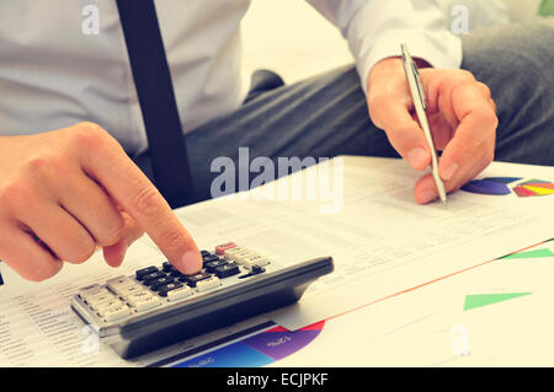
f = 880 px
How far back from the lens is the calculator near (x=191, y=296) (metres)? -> 0.530 metres
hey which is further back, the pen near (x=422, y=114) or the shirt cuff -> the shirt cuff
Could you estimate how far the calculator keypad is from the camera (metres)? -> 0.540 metres
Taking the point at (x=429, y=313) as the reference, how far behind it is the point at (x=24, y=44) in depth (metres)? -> 0.257 metres
